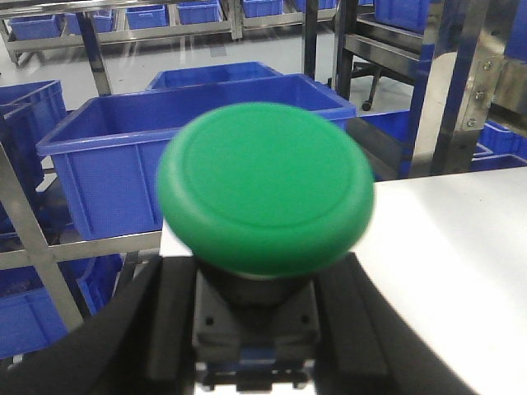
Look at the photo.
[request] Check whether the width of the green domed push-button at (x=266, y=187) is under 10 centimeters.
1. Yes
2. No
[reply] 1. Yes
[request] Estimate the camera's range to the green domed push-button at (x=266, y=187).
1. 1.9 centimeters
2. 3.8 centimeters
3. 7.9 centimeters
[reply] 3. 7.9 centimeters
